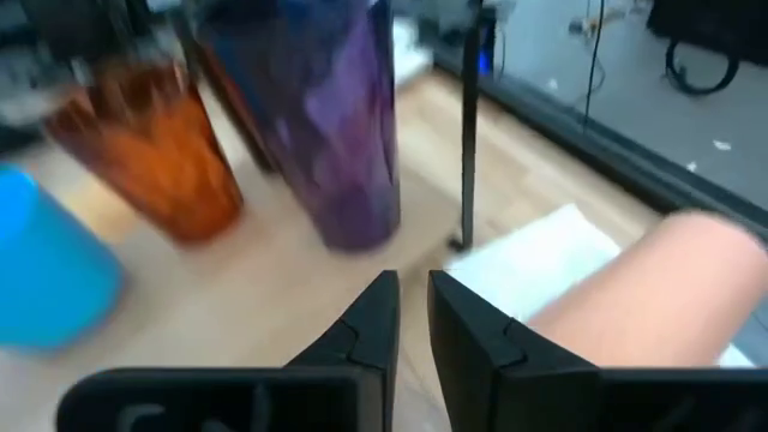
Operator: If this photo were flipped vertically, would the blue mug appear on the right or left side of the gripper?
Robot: Left.
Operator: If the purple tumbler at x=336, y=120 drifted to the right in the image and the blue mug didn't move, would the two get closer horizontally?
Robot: No.
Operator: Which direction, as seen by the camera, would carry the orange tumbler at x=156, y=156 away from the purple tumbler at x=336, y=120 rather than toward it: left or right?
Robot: Left.
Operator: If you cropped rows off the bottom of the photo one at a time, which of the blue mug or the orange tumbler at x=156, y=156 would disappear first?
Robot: The blue mug.
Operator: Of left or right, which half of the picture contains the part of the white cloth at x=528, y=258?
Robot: Right.
